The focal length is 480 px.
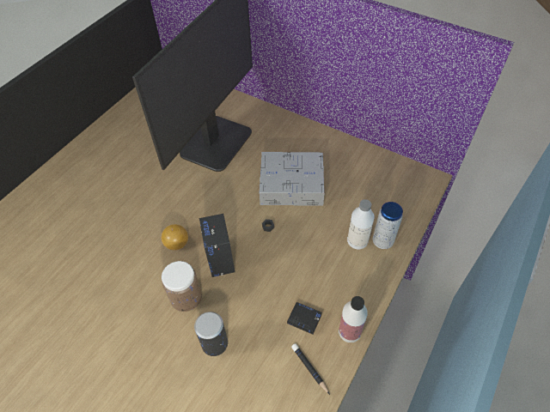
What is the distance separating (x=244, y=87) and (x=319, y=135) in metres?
0.343

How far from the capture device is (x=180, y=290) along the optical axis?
1.159 m

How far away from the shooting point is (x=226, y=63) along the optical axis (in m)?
1.468

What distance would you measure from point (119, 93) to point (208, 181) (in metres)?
0.529

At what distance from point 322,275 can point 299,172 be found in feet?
1.081

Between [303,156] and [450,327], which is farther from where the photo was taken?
[450,327]

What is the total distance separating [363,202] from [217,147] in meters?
0.581

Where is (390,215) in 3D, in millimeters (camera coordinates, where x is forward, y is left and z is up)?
(1234, -301, -23)

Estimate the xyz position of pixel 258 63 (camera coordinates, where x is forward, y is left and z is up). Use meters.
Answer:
(1.619, 0.056, 0.481)

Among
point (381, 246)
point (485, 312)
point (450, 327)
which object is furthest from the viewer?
point (450, 327)

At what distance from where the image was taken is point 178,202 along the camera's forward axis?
4.811 ft

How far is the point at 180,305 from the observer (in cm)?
121.3

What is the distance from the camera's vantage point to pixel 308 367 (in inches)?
44.95

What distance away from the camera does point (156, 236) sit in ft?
4.570

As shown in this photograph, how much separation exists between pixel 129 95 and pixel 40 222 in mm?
586

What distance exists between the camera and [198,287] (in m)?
1.224

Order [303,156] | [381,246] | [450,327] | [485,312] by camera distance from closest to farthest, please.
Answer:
[485,312] < [381,246] < [303,156] < [450,327]

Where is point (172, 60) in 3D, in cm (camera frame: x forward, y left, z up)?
(121.2, 25.8, 36.7)

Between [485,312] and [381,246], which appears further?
[381,246]

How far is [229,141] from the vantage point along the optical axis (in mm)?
1604

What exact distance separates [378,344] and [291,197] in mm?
836

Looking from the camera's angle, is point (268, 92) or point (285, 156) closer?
point (285, 156)

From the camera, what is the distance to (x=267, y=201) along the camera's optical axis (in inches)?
56.55
